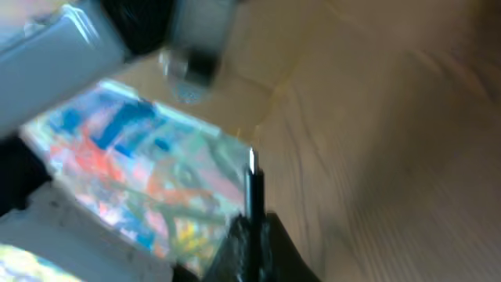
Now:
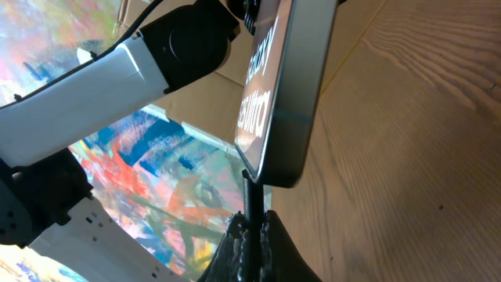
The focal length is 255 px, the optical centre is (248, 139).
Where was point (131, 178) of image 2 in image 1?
[105, 163]
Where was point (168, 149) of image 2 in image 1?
[142, 131]
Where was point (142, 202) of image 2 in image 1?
[119, 186]
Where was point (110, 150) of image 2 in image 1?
[80, 134]
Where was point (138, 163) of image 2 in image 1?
[112, 147]
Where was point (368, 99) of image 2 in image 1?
[340, 68]
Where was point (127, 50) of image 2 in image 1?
moved
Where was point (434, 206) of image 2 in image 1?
[402, 168]
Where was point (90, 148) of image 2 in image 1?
[57, 133]
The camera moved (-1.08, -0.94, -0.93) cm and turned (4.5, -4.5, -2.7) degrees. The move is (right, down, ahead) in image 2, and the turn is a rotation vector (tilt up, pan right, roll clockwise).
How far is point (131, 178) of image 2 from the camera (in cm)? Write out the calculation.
Same point in image 1: (105, 163)
Lens distortion: small
Without the rotation = (105, 163) rotated by (-4.5, 4.5, 2.7) degrees = (128, 176)
Shift in x = 128 - 131 = -3 px, too small to triangulate
Estimated depth ≈ 101.4 cm
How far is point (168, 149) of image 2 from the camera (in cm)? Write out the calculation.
Same point in image 1: (142, 131)
Lens distortion: small
Without the rotation = (142, 131) rotated by (-4.5, 4.5, 2.7) degrees = (165, 147)
Shift in x = 165 - 168 = -3 px, too small to triangulate
Estimated depth ≈ 92.2 cm
